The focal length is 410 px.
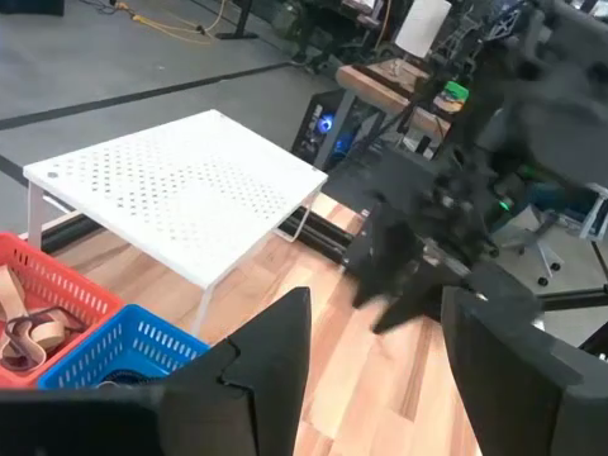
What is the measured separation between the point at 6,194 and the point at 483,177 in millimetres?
2015

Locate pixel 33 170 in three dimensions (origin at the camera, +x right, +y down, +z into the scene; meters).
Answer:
(-0.265, -0.057, 0.430)

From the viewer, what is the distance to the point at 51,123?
7.477 feet

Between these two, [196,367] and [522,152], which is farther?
[522,152]

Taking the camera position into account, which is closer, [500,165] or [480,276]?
[480,276]

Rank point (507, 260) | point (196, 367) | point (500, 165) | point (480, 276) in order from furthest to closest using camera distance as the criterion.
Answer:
point (507, 260) → point (500, 165) → point (480, 276) → point (196, 367)

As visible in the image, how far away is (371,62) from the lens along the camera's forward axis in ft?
7.035

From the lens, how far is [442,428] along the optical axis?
1.694 feet

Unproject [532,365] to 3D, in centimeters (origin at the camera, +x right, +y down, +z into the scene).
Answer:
(3.6, 2.2, 6.2)

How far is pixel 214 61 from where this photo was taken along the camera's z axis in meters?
3.941

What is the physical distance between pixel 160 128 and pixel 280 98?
3.385 metres

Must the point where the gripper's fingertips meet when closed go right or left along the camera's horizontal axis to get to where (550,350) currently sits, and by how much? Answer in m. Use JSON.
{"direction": "right", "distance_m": 0.021}

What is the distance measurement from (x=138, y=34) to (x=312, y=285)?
12.647ft

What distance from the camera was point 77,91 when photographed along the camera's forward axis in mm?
2625

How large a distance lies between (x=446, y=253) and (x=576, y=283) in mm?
3392

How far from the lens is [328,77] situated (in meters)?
4.752

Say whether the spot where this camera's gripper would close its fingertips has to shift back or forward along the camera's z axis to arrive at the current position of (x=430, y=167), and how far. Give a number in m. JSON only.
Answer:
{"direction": "forward", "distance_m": 0.139}

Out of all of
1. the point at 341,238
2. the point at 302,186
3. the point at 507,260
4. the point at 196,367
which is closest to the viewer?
the point at 196,367

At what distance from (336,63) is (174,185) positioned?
4.473m

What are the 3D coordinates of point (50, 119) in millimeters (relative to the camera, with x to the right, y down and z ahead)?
(-1335, -573, 2305)

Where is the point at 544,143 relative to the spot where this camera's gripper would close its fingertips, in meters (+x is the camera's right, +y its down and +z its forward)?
(0.107, -0.065, 0.099)

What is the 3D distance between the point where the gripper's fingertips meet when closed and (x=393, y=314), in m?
0.211

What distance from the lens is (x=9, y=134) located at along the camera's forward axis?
2.087 m

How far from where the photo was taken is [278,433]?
7.2 centimetres

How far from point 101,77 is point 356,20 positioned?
247.5cm

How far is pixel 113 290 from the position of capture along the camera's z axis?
0.516 metres
